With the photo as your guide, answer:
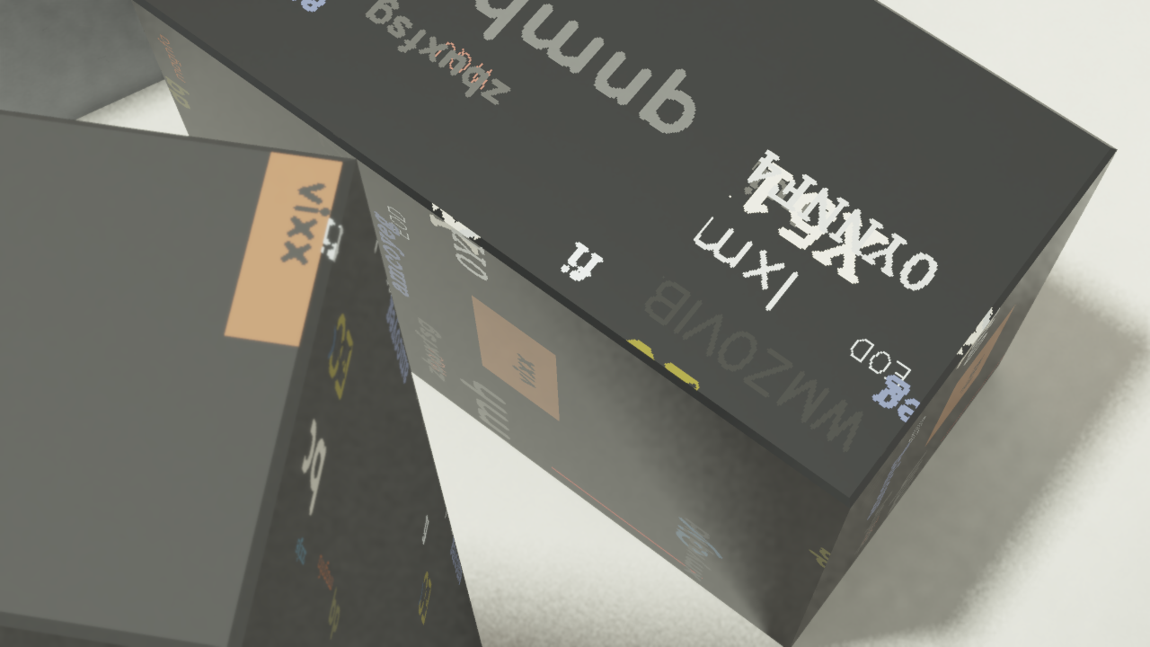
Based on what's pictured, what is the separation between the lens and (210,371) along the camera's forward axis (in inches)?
5.03

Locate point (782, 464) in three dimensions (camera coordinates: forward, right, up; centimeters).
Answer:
(22.6, 2.6, -1.7)

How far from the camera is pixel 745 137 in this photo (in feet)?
0.793

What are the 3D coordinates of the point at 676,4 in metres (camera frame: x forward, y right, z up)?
(0.250, 0.014, 0.044)

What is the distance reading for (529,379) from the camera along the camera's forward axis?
0.886ft

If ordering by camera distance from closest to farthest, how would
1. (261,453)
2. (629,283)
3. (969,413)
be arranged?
(261,453), (629,283), (969,413)

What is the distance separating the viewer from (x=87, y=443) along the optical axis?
4.95 inches

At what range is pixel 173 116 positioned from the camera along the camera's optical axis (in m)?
0.335

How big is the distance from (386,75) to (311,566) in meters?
0.118

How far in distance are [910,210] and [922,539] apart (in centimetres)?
8.3

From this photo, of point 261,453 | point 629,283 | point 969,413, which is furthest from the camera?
point 969,413

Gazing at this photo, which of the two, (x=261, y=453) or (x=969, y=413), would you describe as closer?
(x=261, y=453)

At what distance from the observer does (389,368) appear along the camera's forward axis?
0.533 feet

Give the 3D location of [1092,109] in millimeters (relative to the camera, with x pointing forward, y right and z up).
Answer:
(333, 95, 39)

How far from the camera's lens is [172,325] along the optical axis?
12.9cm

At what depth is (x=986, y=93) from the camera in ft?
0.800

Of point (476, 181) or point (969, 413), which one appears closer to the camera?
point (476, 181)

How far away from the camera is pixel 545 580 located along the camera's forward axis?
300mm

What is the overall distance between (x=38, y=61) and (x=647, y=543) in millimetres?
134

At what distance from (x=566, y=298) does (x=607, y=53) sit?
0.121 feet

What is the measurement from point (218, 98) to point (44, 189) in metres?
0.131

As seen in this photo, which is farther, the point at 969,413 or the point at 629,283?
the point at 969,413

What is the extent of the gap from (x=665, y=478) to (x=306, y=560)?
0.427ft
